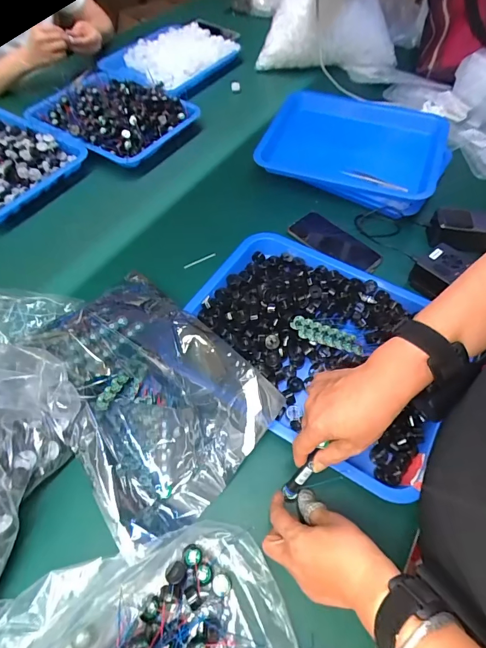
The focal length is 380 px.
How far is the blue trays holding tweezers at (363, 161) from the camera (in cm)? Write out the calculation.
Edges: (275, 115), (441, 177)
Physical span parallel to the image plane ≈ 34.3 cm
Span in the image = √((441 − 275)² + (177 − 115)²) = 177 px
Depth = focal length × physical span / span in the image = 380 × 34.3 / 177 = 73.6 cm
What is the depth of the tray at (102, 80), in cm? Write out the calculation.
Edges: (24, 115), (200, 112)
Physical span parallel to the image plane ≈ 35.2 cm
Span in the image = √((200 − 24)² + (115 − 112)²) = 176 px
Depth = focal length × physical span / span in the image = 380 × 35.2 / 176 = 76.0 cm
